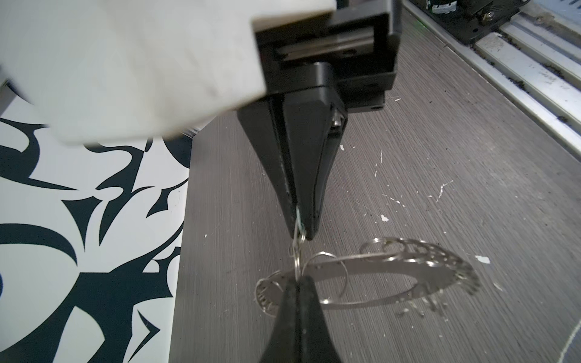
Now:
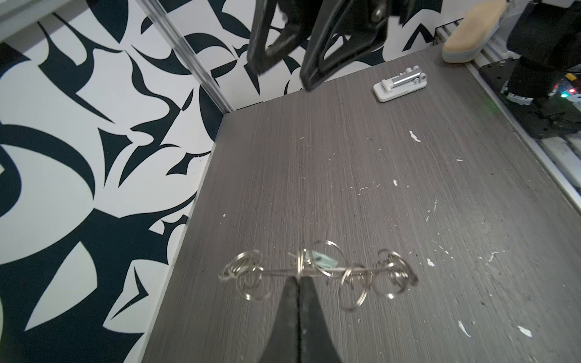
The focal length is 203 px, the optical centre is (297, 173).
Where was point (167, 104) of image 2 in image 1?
[127, 152]
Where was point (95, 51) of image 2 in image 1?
[36, 132]
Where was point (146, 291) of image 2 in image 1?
[156, 327]
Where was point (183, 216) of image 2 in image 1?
[176, 248]
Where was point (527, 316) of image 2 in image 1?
[483, 242]
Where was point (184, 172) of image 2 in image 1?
[165, 208]
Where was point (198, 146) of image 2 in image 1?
[173, 178]
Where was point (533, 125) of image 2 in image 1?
[463, 31]
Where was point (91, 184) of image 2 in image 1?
[70, 252]
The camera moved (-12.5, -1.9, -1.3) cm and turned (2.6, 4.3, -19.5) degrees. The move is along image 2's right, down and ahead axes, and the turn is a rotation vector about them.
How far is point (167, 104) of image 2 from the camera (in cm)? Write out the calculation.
Same point in image 1: (127, 152)
Lens distortion: small
Corrected for the turn = (127, 152) rotated by (-2.6, -4.3, 19.5) degrees = (118, 99)
Shift in x = 118 - 167 = -49 px
Pixels from centre = 118 - 297 = -179 px
Depth = (focal length * move right - pixels from centre * move ahead) / shift = (203 * (-12.5) - (-179) * (-1.3)) / (-49) = (-2537.5 - 232.7) / (-49) = -2770.2 / (-49) = 56.5 cm
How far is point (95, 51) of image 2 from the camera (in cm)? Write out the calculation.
Same point in image 1: (36, 132)
Lens distortion: small, but non-square pixels can throw off triangulation
Estimated depth ~ 42.5 cm
